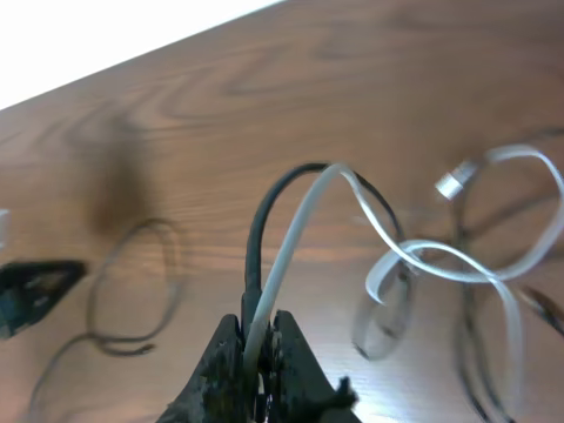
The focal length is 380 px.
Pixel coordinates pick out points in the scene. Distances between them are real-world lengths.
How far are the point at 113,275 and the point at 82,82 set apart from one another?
344 millimetres

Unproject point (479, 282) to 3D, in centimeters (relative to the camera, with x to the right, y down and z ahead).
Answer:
(19.4, 7.0, 39.0)

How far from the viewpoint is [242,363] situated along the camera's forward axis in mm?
81

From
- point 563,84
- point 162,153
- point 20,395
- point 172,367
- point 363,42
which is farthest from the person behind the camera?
point 20,395

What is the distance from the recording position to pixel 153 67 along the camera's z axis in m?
0.58

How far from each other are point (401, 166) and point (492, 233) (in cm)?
11.2

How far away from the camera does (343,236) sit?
0.44 m

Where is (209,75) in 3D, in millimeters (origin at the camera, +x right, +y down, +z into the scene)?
(-105, -195, 539)

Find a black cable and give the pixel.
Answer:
(259,229)

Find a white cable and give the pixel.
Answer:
[432, 249]

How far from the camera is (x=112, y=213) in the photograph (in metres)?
0.57

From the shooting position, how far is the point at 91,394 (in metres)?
0.55

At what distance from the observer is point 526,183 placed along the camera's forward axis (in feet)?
1.27

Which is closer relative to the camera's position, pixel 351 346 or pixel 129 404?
pixel 351 346

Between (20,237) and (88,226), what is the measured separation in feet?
0.56

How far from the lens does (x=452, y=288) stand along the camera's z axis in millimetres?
398

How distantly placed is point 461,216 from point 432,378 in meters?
0.17

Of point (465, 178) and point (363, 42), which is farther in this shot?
point (363, 42)

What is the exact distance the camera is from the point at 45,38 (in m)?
0.53
